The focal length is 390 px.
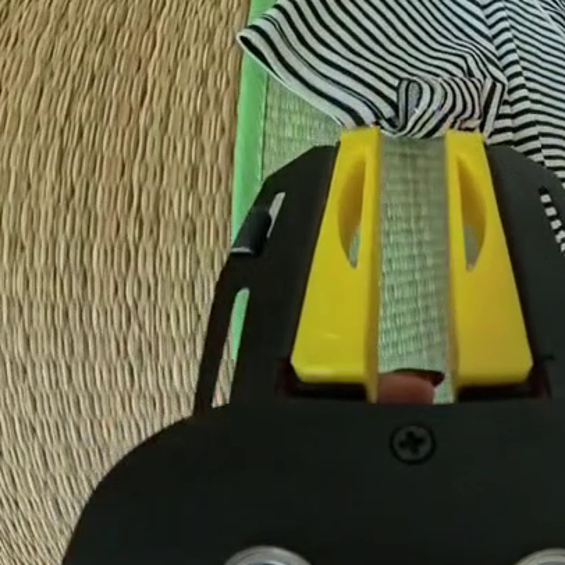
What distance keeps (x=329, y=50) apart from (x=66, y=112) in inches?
6.70

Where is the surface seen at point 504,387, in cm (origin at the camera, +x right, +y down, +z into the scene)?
(3.8, 2.1, 6.4)

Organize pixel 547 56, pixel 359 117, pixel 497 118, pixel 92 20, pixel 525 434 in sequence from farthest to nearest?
pixel 547 56 → pixel 497 118 → pixel 359 117 → pixel 92 20 → pixel 525 434

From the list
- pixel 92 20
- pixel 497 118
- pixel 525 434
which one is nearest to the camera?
pixel 525 434

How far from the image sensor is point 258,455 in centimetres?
6.1

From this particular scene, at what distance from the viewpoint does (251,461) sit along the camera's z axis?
61 millimetres

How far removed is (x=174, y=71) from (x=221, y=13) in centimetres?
5.3

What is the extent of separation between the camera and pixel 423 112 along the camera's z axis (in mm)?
248

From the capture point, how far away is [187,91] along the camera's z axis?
0.209m

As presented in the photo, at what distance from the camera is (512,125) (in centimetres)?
29.9

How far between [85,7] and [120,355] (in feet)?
0.617

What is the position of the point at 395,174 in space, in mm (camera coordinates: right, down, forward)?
(78, -74, 260)

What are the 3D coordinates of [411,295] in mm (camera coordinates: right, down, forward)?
(87, 11, 266)

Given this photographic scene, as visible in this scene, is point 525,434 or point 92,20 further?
point 92,20

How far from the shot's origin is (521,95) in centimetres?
30.8

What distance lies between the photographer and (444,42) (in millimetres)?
269

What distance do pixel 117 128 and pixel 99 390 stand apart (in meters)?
0.133

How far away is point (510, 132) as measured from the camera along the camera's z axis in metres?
0.294

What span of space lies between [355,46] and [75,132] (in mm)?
191

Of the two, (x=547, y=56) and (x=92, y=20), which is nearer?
(x=92, y=20)

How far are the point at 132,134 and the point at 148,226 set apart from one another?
4.9 centimetres

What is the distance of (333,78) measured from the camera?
0.763 feet

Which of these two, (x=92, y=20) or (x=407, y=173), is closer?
(x=92, y=20)
